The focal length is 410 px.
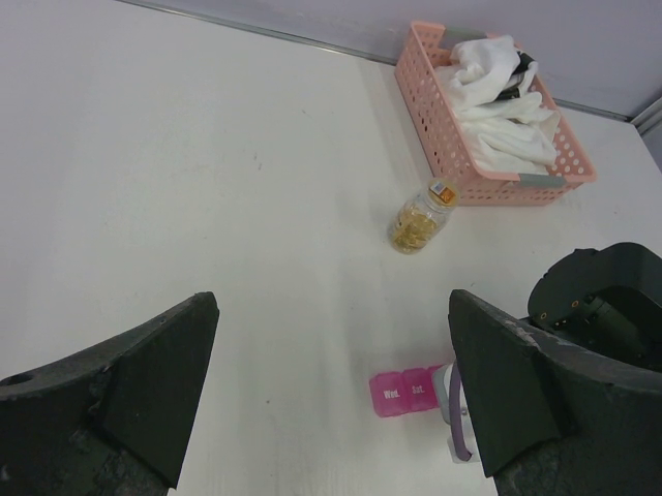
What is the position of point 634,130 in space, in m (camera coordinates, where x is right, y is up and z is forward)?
(0.606, 0.238, 0.812)

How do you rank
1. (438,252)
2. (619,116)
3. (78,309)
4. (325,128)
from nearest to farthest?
(78,309) → (438,252) → (325,128) → (619,116)

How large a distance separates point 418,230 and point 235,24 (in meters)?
0.42

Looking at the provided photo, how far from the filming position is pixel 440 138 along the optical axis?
0.54 metres

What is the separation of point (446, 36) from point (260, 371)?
563 mm

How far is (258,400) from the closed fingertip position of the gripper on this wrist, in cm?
24.9

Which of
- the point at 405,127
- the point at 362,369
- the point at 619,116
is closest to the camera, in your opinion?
the point at 362,369

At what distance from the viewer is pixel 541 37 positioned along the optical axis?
2.235 feet

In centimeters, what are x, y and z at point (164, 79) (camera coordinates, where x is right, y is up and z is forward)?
(-21.7, 21.2, 50.4)

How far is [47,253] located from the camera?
1.189 feet

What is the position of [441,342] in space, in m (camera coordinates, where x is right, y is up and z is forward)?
(0.114, -0.105, 0.443)

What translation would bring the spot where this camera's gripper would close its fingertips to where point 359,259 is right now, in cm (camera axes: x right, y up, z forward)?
(2.8, 0.5, 31.3)

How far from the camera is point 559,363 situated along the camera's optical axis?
8.0 cm

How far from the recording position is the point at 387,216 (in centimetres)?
50.6

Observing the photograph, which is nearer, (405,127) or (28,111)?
(28,111)

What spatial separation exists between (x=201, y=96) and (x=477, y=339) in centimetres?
49.5

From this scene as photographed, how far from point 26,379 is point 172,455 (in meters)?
0.05

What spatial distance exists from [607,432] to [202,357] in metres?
0.11

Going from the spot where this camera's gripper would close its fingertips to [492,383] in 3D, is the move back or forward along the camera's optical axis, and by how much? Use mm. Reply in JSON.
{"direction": "back", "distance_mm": 42}

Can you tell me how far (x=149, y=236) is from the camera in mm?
400

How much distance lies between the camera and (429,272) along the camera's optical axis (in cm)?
48.4

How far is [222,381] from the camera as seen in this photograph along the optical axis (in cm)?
35.7

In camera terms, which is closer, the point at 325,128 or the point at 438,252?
the point at 438,252

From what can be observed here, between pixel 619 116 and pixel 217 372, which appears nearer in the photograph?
pixel 217 372

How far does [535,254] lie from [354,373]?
0.32 metres

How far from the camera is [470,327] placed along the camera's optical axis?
0.12 metres

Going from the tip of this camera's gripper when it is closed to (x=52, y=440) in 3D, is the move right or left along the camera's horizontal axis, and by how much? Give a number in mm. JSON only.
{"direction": "left", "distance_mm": 43}
